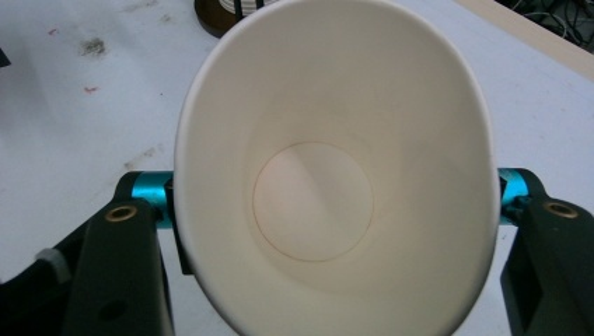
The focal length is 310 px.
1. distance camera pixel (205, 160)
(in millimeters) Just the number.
76
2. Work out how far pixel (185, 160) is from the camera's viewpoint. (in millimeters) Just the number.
69
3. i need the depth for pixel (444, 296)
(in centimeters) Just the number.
6.9
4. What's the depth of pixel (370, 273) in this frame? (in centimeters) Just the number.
8.9
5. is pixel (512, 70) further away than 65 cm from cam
No
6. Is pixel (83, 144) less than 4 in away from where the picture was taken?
No
